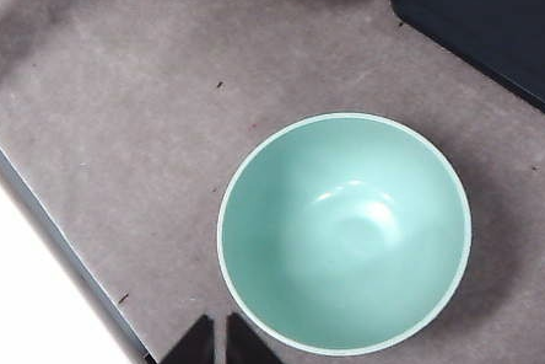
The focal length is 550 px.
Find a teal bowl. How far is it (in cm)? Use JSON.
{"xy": [345, 225], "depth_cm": 31.9}
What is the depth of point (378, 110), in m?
0.34
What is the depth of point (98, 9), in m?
0.45
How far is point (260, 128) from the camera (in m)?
0.36
